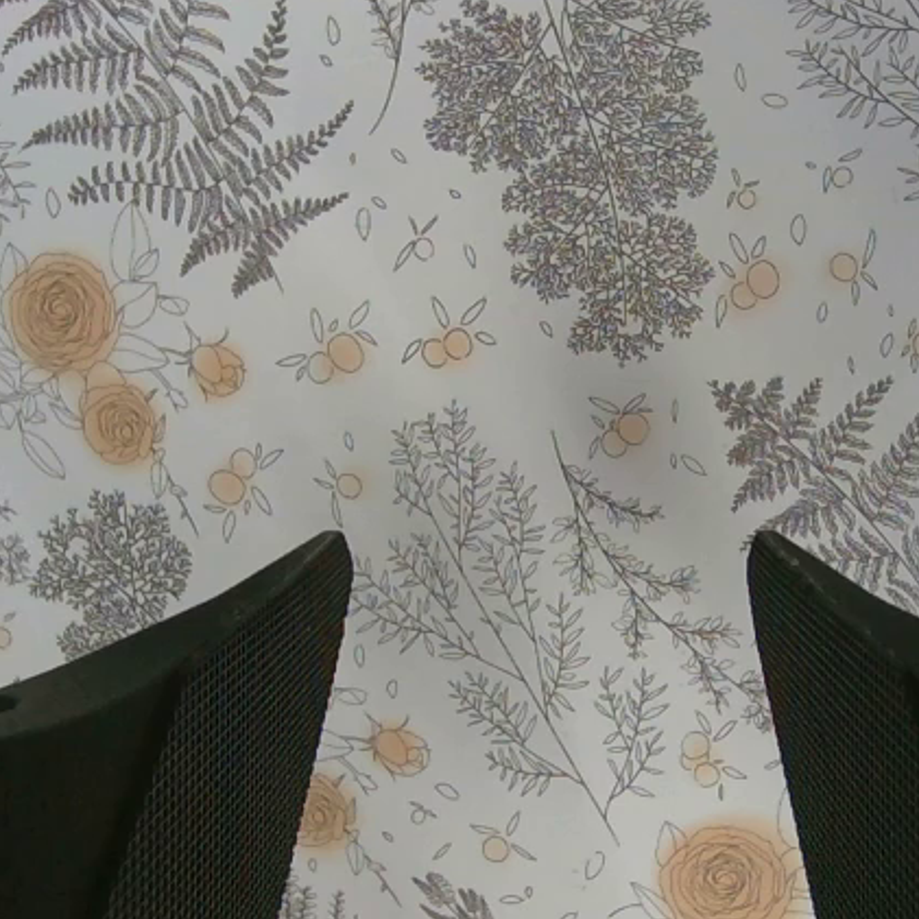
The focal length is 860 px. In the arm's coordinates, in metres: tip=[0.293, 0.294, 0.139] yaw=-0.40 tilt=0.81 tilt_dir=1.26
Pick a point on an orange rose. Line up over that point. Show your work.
Orange rose: at (57, 304)
Where the gripper would land: (589, 474)
Offset right in the picture ≈ -0.177 m
Offset up in the picture ≈ 0.056 m
Picture right, in the arm's axes = (cos(yaw), sin(yaw)) = (cos(-0.40), sin(-0.40)) = (0.921, -0.389)
Picture up, in the arm's axes = (-sin(yaw), cos(yaw)) = (0.389, 0.921)
Move = offset right · picture right + offset up · picture up = -0.177 · (0.921, -0.389) + 0.056 · (0.389, 0.921) = (-0.141, 0.120) m
Target = tip + move = (0.293, 0.294) + (-0.141, 0.120) = (0.152, 0.414) m
Distance to move = √((-0.141)² + 0.120²) = 0.185 m
Lined up before the move (within 0.02 m)? 0.185 ≥ 0.02, so no
